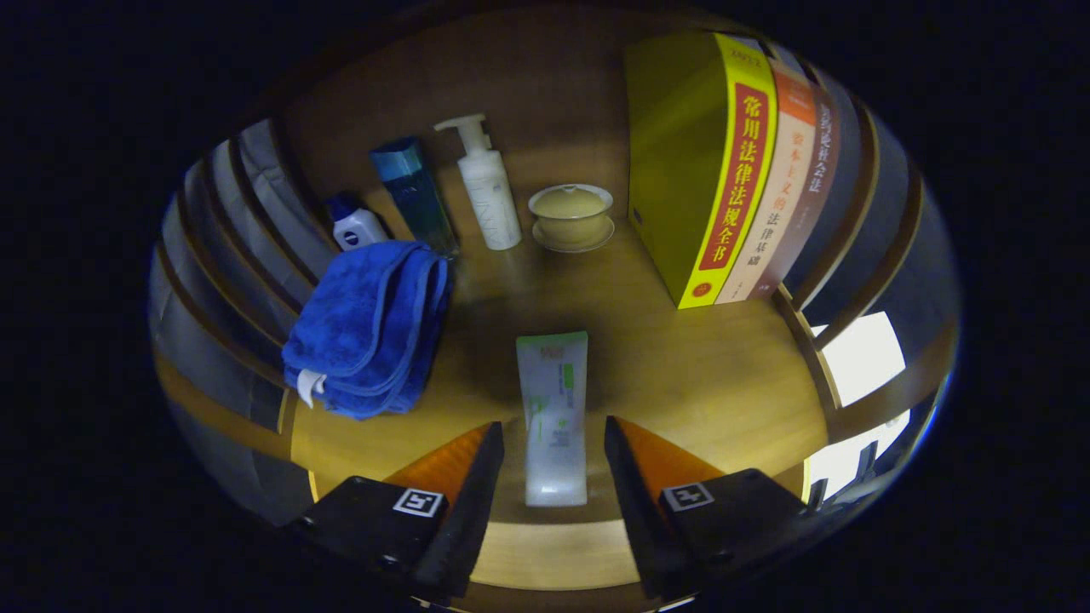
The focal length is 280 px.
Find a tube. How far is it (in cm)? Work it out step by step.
Position in the image: (554, 417)
Endpoints: (524, 419), (585, 419)
Size in the image = 585 - 524 = 61 px
Physical size ≈ 4.1 cm
Distance = focal length * physical size / size in the image = 280 * 4.1 / 61 = 18.8 cm
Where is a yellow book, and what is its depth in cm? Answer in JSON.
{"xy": [694, 162], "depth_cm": 13.8}
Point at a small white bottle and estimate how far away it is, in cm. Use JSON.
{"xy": [358, 227], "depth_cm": 27.0}
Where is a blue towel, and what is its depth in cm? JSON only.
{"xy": [368, 328], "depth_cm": 18.8}
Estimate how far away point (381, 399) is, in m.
0.181
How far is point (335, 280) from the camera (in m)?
0.219
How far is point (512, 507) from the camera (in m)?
0.155
